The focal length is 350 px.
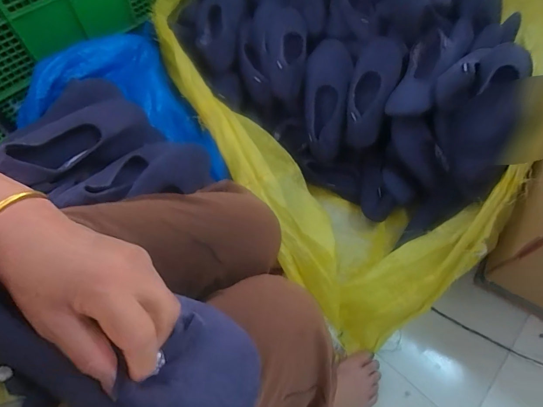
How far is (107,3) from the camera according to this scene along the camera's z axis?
92.9cm

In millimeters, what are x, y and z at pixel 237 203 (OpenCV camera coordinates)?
(-35, 0, 350)

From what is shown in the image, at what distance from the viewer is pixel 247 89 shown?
901 millimetres

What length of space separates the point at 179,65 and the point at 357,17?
1.500ft

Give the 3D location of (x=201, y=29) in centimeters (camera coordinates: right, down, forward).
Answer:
(-18.6, -46.3, 92.1)

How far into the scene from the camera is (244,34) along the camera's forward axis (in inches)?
34.36

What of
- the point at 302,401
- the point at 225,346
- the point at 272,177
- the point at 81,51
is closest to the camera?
the point at 225,346

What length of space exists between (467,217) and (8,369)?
730 mm

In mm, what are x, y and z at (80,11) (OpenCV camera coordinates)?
(-506, -511, 920)

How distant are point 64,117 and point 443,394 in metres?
0.867

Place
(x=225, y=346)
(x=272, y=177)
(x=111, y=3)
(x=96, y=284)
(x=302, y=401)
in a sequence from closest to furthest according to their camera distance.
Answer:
1. (x=96, y=284)
2. (x=225, y=346)
3. (x=302, y=401)
4. (x=272, y=177)
5. (x=111, y=3)

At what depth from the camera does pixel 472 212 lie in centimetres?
68.8

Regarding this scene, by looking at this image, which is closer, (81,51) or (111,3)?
(81,51)

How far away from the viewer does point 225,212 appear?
34.1 centimetres

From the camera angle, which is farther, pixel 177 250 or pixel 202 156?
pixel 202 156

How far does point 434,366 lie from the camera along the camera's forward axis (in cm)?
70.3

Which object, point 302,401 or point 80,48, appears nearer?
point 302,401

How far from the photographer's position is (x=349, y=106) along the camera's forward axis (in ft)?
2.643

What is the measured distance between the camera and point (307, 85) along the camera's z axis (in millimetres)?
817

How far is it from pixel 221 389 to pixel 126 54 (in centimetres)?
84.0

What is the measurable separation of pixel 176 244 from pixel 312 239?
371 mm

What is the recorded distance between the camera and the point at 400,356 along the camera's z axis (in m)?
0.705

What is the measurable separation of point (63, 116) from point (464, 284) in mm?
874
